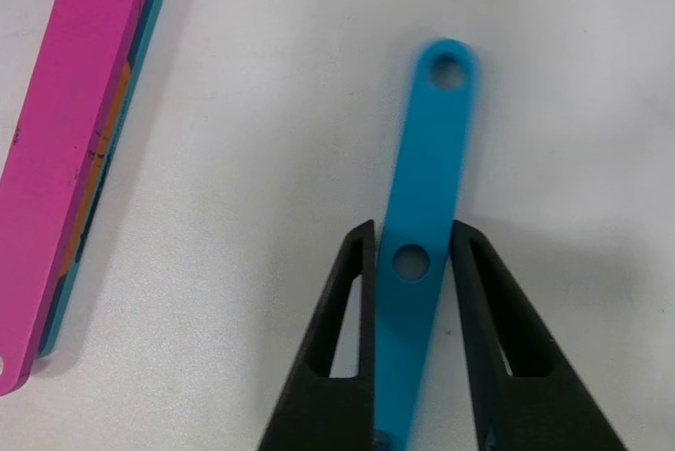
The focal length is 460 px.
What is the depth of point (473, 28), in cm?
12.9
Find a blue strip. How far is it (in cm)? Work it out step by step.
Position in the image: (428, 176)
Opposite edges: (381, 242), (447, 254)
Span in pixels = √((447 − 381)² + (254 − 242)²) = 67 px
Actual span ≈ 1.8 cm
Depth = focal length × actual span / span in pixels = 460 × 1.8 / 67 = 12.4 cm
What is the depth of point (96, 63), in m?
0.113
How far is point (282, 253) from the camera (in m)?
0.132
